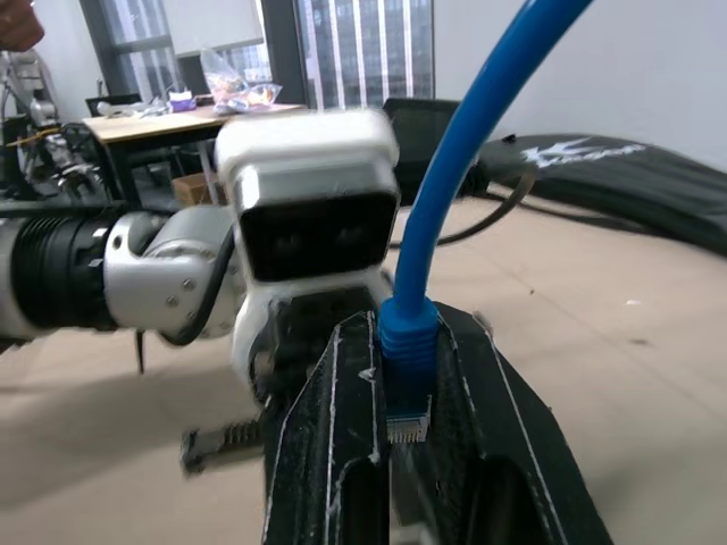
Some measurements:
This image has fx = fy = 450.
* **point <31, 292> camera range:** 0.20 m.
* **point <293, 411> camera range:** 0.07 m.
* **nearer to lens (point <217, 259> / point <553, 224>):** Point <217, 259>.
